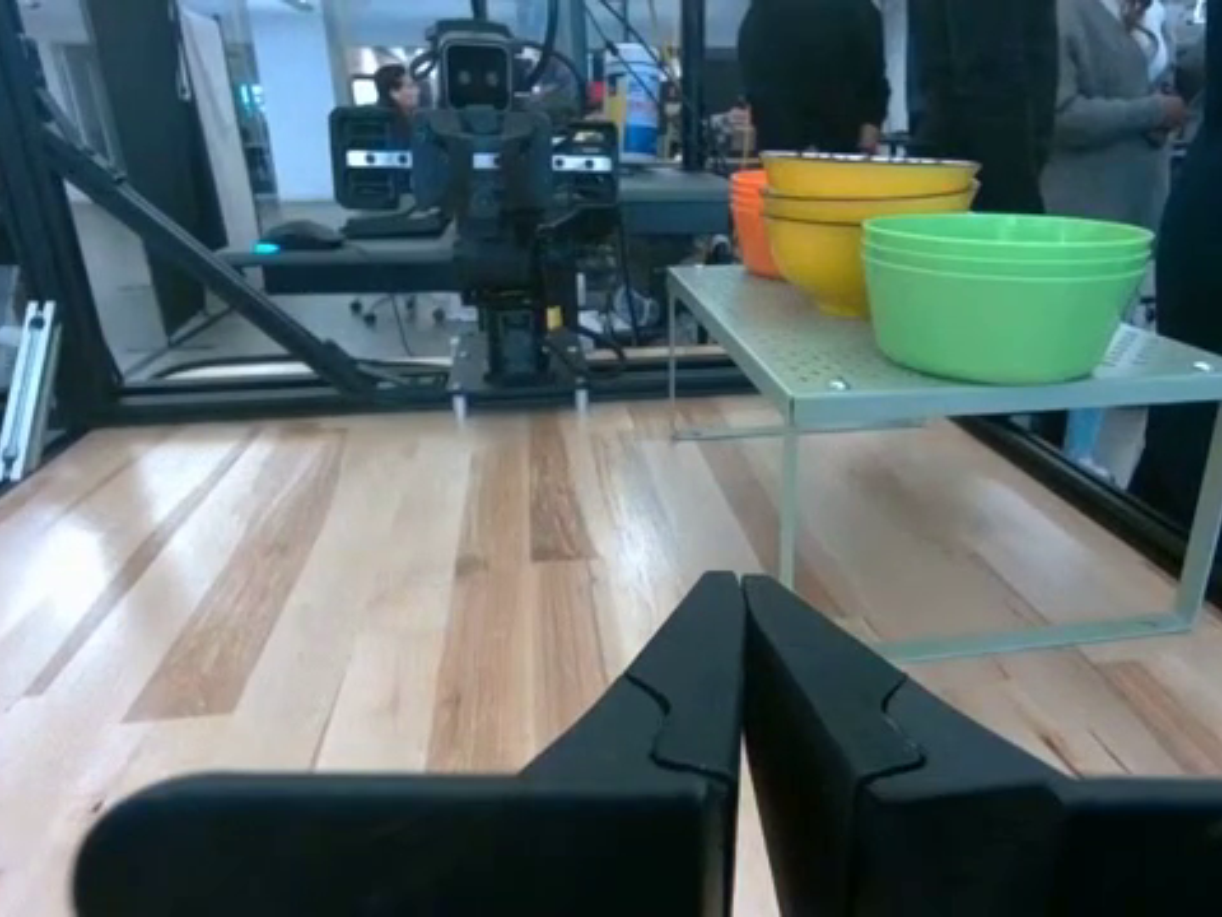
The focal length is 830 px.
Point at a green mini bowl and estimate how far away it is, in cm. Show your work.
Pixel: (976, 329)
Opposite edges: (872, 319), (1116, 329)
Span in pixels = √((1116 - 872)² + (329 - 319)²) = 244 px
Actual span ≈ 9.8 cm
Distance = focal length × actual span / span in pixels = 830 × 9.8 / 244 = 33.3 cm
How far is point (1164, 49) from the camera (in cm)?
222.1
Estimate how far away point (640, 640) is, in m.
0.410
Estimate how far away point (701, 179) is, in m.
1.411
